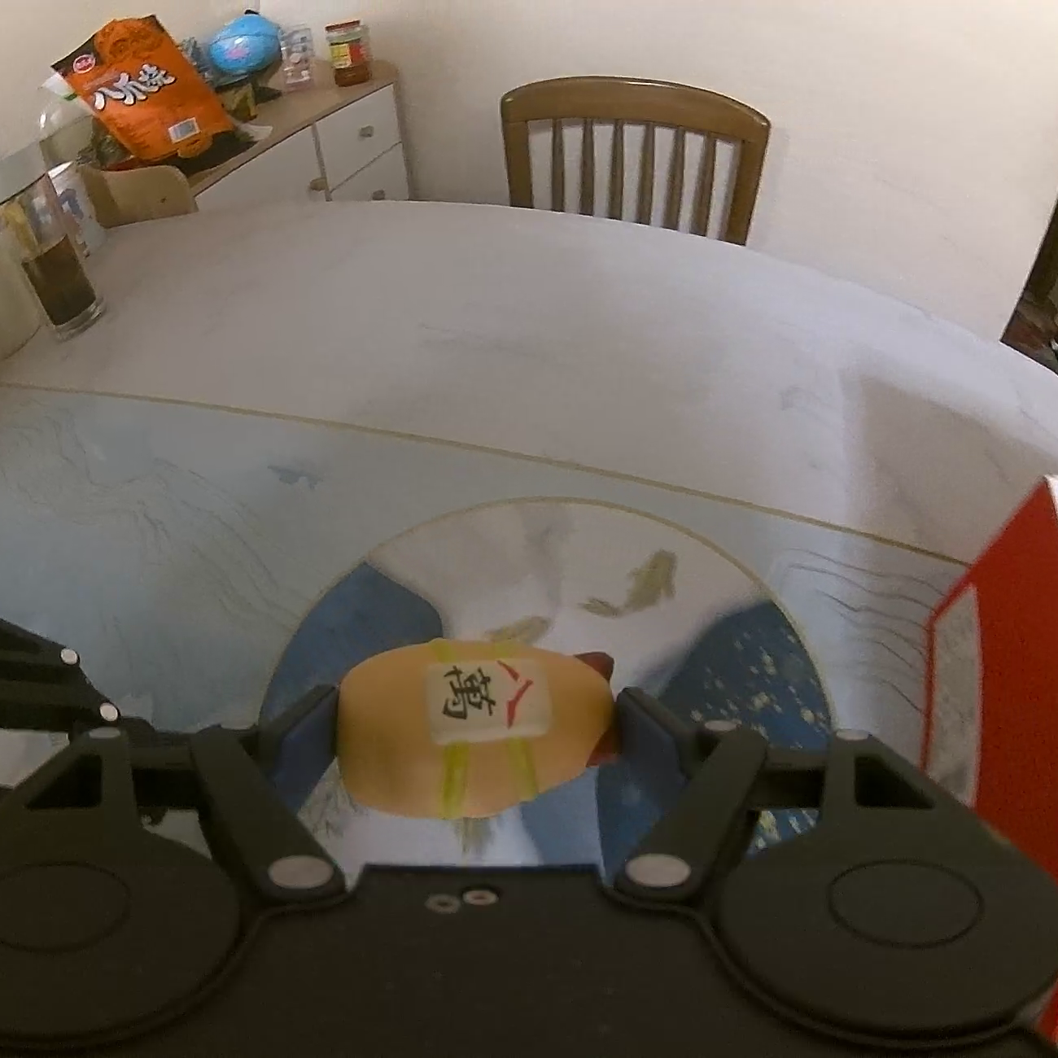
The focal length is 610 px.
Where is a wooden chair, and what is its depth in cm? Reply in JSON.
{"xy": [636, 103], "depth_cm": 77.9}
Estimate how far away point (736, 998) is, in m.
0.037
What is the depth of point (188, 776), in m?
0.081
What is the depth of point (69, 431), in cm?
37.2
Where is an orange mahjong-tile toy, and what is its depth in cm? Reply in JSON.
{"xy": [475, 745], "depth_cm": 11.9}
